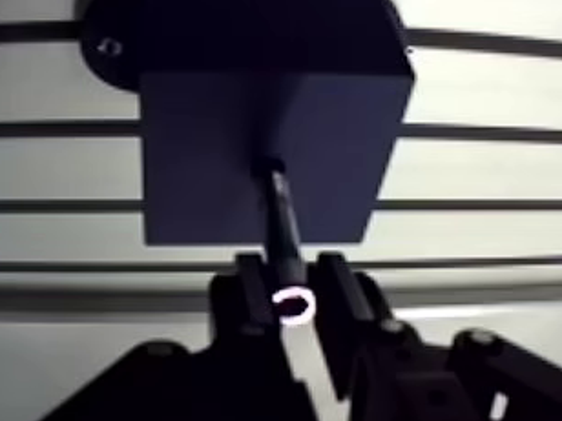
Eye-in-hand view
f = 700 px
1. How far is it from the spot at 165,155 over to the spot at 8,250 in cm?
17.7
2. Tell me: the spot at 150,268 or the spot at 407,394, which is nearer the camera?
spot at 407,394
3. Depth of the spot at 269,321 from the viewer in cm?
14.2
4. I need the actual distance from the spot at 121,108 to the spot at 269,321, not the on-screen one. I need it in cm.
15.9
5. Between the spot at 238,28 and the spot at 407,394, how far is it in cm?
11.7
